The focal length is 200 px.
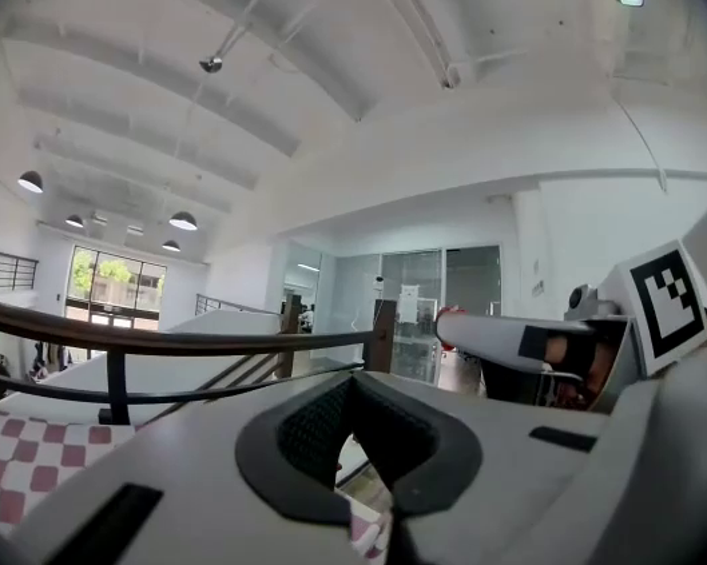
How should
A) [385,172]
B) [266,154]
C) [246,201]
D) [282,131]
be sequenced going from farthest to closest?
[246,201]
[266,154]
[282,131]
[385,172]

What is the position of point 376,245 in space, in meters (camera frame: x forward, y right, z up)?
(4.307, 0.494, 0.813)

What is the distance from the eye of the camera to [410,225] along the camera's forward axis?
3.85 meters

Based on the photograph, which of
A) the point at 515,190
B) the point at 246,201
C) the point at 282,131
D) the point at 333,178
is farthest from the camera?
the point at 246,201

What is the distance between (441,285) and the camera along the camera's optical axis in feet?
11.29

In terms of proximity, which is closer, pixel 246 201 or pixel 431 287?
pixel 431 287

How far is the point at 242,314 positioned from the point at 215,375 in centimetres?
78.5

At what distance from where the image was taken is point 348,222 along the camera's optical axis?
7.878ft

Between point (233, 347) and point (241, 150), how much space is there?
159.59 inches

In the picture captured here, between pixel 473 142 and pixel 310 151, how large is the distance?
8.335 ft

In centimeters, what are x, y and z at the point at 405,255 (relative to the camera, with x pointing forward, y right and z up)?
(394.1, 104.3, 53.3)

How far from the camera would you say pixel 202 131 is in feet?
8.28

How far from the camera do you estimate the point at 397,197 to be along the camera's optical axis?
68.58 inches

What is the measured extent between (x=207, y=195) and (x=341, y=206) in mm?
4558

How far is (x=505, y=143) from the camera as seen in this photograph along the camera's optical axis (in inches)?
46.87

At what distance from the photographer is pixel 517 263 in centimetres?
264.7

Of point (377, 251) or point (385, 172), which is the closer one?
point (385, 172)

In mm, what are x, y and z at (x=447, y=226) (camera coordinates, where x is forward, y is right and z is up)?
(3410, 1708, 1016)

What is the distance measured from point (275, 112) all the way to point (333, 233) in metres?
2.87

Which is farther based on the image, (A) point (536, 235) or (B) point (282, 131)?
(B) point (282, 131)

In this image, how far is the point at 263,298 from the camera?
3516mm

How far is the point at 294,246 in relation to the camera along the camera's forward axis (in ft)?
13.96

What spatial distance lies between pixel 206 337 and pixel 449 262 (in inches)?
144.40
